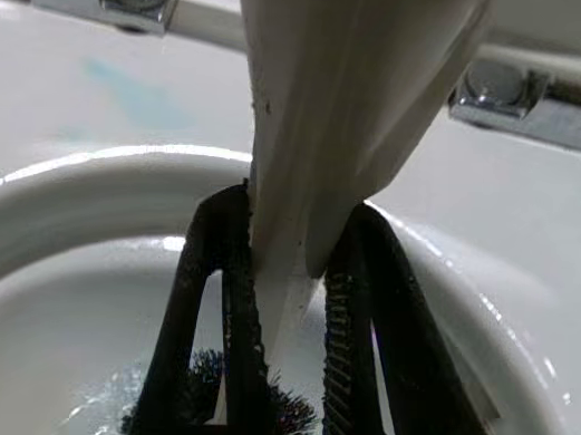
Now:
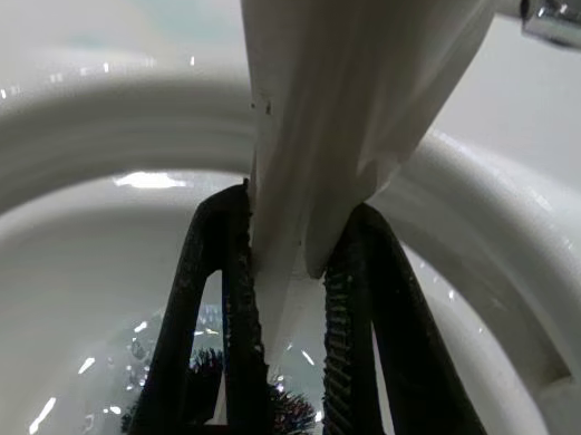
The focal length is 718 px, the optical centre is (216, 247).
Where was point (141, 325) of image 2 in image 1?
[125, 368]
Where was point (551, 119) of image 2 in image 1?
[473, 193]
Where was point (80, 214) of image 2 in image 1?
[71, 276]
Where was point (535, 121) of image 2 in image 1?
[459, 194]
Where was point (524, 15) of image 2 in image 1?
[450, 101]
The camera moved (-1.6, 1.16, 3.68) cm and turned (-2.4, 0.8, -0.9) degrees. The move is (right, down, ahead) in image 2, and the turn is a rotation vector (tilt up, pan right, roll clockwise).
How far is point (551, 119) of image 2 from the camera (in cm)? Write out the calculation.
In image 1: (473, 193)
Lens distortion: small
Without the rotation = (473, 193) rotated by (2.4, -0.8, 0.9) degrees = (464, 167)
Shift in x = 464 − 551 = -87 px
Pixels from centre = 464 − 216 = 248 px
Depth = (focal length × move right − pixels from centre × move ahead) / shift = (718 × (-1.6) − 248 × 3.68) / (-87) = (-1148.8 − 912.64) / (-87) = -2061.44 / (-87) = 23.7 cm
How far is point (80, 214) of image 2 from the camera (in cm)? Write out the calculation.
In image 1: (71, 276)
Lens distortion: small
Without the rotation = (71, 276) rotated by (2.4, -0.8, 0.9) degrees = (60, 244)
Shift in y = 244 − 214 = 30 px
Pixels from centre = 244 − 247 = -3 px
Depth = (focal length × move down − pixels from centre × move ahead) / shift = (718 × 1.16 − (-3) × 3.68) / 30 = (832.88 − (-11.04)) / 30 = 843.92 / 30 = 28.1 cm
